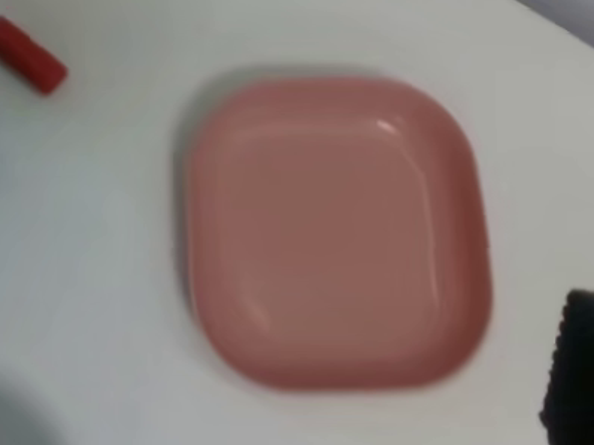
Q: What's the camera's distance to the pink plate? No need to be exact.
A: 40 centimeters
Q: How wide must the gripper open to fit around the pink plate? No need to be exact.
A: 13 centimeters
